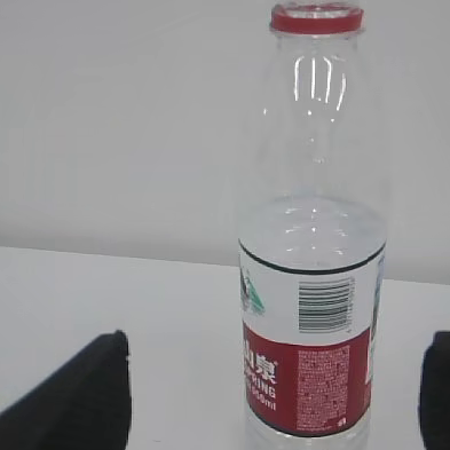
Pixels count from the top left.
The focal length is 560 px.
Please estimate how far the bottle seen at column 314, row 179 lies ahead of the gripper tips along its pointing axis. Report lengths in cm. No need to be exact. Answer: about 10 cm
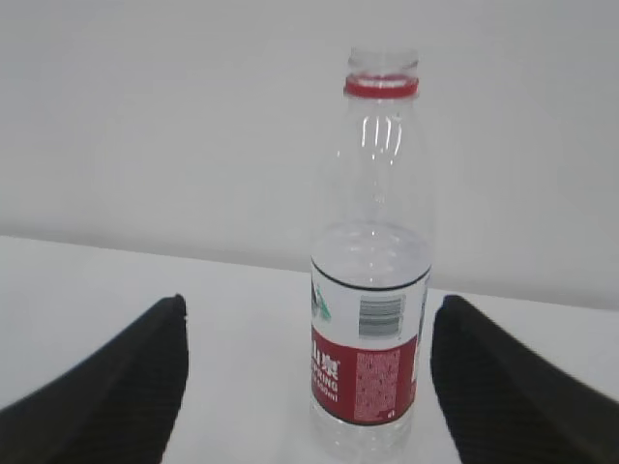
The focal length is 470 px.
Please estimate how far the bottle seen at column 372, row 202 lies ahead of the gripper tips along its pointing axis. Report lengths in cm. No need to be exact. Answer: about 10 cm
